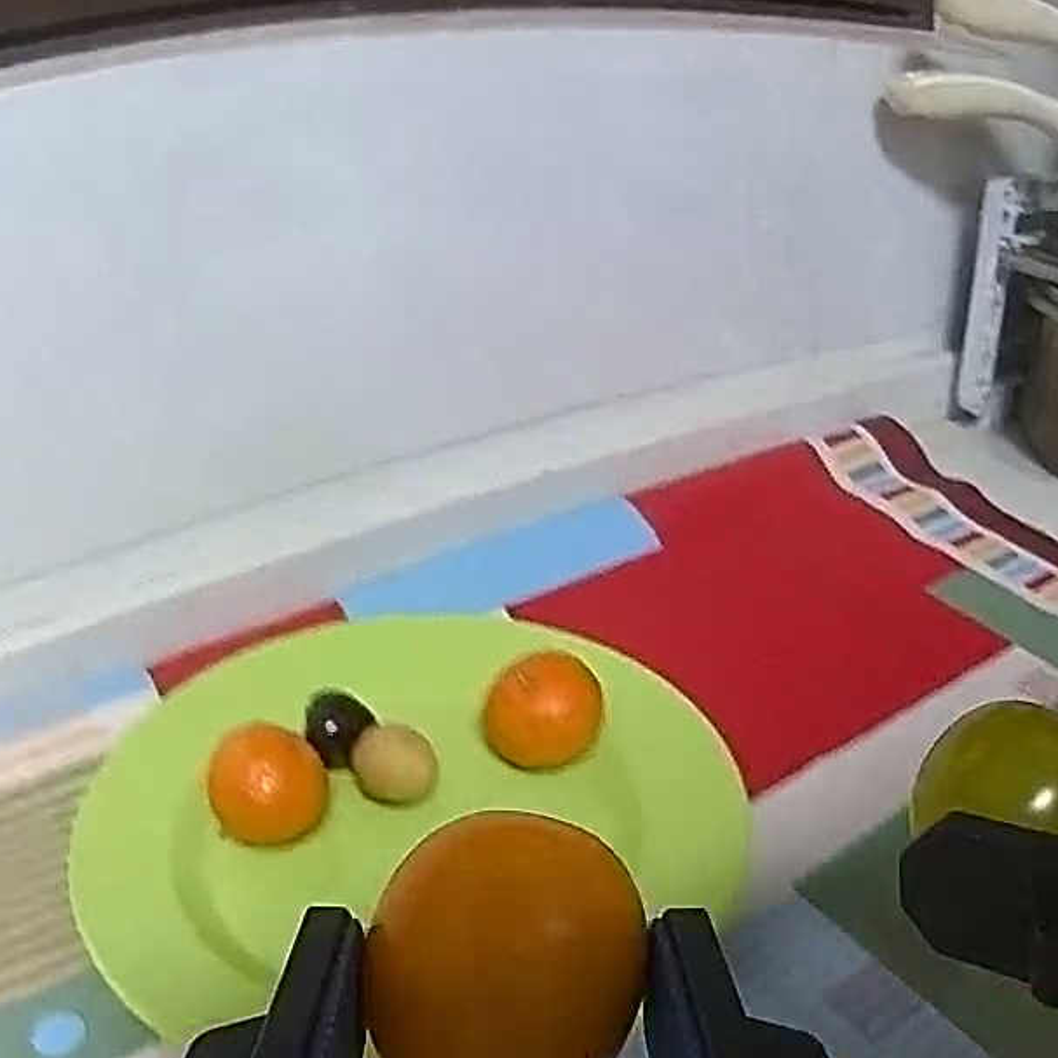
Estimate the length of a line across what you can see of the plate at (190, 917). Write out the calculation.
Actual span: about 22.1 cm
Edge pixels: (71, 876), (710, 725)
Span in pixels = sqrt((710 - 71)^2 + (876 - 725)^2) = 657 px
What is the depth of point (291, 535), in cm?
43.7
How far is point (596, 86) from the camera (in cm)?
41.7
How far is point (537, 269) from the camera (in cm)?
45.0
